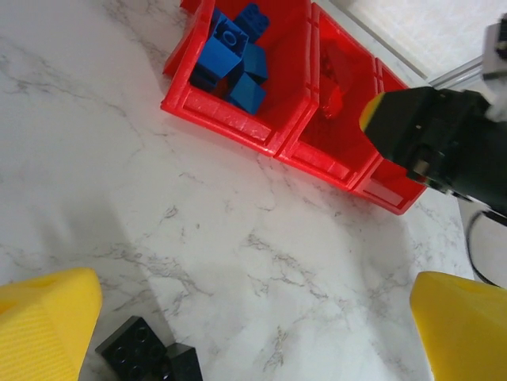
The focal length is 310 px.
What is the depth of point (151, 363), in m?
0.205
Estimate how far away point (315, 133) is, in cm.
37.0
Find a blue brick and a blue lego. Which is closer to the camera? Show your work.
Blue brick: pixel (224, 48), depth ≈ 25.7 cm
Blue lego: pixel (247, 95), depth ≈ 30.7 cm
Comparison: 25.7 < 30.7
Answer: blue brick
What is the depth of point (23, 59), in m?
0.224
